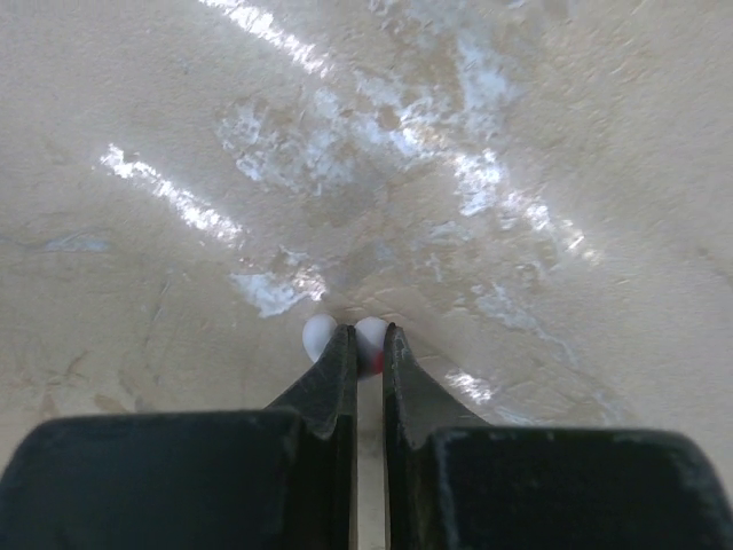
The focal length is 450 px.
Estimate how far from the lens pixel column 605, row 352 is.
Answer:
Close to 16.2cm.
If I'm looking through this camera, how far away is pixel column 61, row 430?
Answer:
It's roughly 3.3cm from the lens.
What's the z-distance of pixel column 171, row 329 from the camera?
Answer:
I'd estimate 16.5cm.
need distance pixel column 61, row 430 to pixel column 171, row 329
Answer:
Around 14.2cm.
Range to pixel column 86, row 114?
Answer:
The camera is 15.0cm from pixel column 86, row 114.
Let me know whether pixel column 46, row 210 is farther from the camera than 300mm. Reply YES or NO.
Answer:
NO
